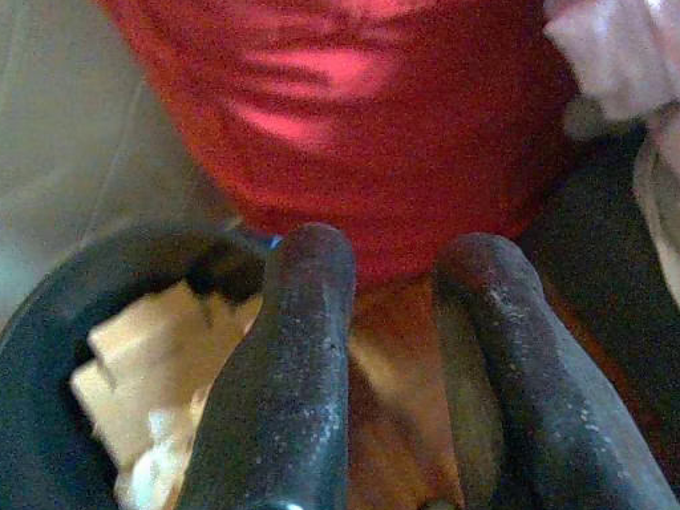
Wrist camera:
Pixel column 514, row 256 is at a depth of 0.086 metres.
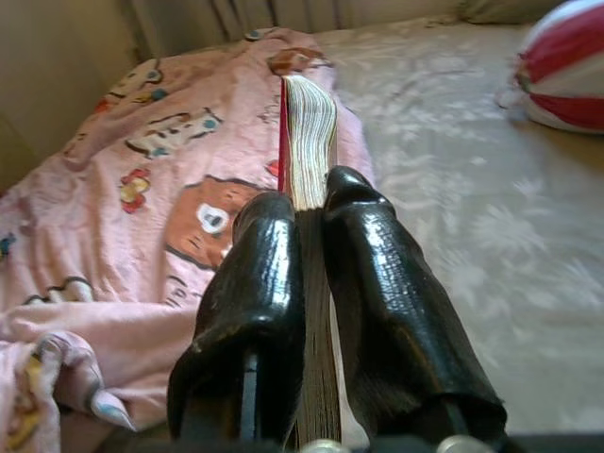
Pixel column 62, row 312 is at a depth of 0.405 metres.
